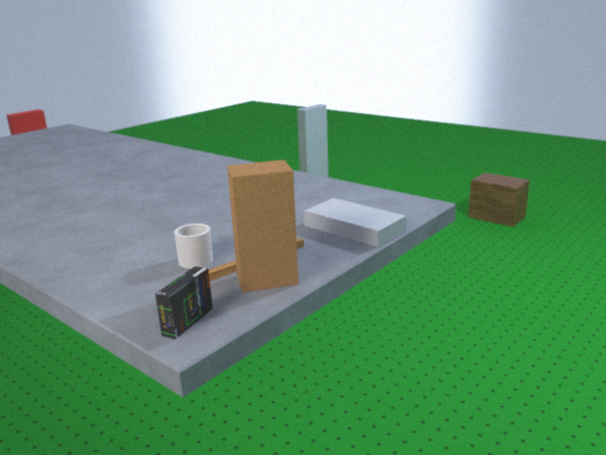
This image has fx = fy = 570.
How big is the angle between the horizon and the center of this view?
22°.

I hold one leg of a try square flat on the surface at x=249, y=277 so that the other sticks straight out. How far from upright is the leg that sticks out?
90°.

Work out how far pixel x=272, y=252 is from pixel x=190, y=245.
5 inches.

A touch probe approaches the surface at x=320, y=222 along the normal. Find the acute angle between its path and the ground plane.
0°.

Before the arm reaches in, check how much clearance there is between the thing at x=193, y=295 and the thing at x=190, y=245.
4 inches.

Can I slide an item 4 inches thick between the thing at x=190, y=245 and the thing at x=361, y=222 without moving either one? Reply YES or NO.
YES.

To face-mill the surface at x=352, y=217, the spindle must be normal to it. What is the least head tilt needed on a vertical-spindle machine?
0°.

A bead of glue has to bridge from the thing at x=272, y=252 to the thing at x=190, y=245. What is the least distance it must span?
2 inches.

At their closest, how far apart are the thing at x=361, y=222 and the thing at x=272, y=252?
4 inches.

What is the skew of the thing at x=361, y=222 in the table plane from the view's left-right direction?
41°.

